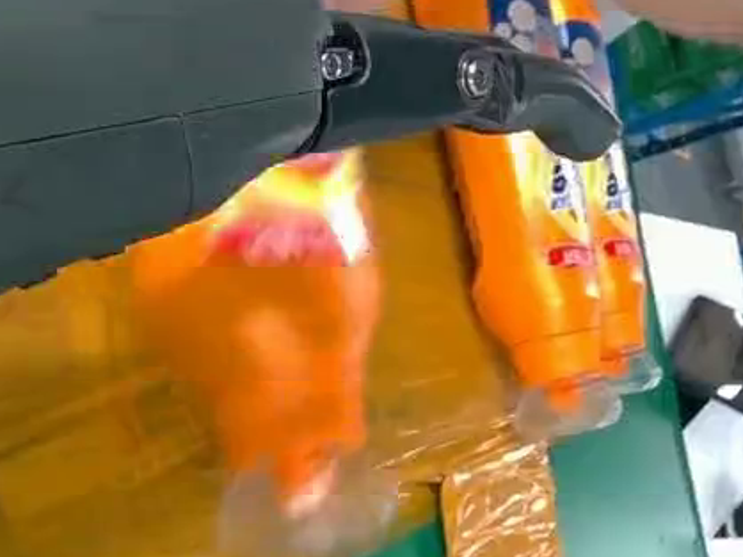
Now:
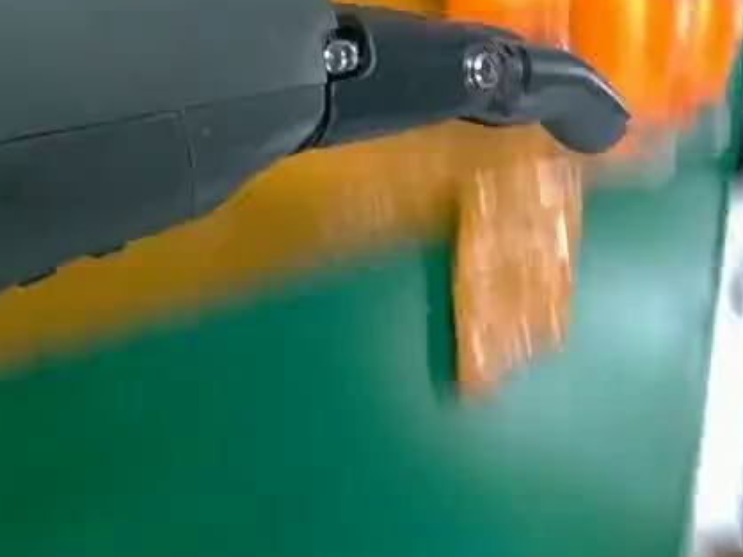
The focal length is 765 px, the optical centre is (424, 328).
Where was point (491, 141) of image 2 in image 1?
[454, 423]
